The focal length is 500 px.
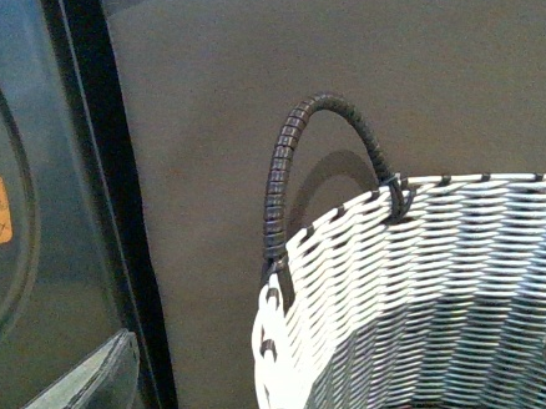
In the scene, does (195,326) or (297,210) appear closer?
(297,210)

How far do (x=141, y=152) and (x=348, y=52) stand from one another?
179 mm

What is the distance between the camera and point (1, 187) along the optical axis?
39.8 centimetres

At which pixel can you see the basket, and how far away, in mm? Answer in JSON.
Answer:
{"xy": [488, 246], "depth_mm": 417}

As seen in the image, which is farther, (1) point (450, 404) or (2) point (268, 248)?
(1) point (450, 404)

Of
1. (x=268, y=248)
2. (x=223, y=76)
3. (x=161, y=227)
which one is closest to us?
(x=268, y=248)

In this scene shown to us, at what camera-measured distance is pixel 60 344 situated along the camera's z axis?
0.473m

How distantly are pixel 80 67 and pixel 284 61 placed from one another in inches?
5.84

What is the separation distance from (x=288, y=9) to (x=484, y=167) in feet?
0.655

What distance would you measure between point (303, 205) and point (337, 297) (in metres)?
0.090

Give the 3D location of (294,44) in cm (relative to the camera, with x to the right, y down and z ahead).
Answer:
(1.6, -11.3, 35.7)

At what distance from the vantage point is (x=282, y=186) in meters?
0.264

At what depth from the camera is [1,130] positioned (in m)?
0.376

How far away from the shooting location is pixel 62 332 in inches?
18.31

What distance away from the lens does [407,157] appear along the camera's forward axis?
15.63 inches

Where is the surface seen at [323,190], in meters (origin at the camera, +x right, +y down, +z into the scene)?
(0.042, -0.012, 0.411)

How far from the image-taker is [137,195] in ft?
1.453

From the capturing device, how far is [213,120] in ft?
1.267
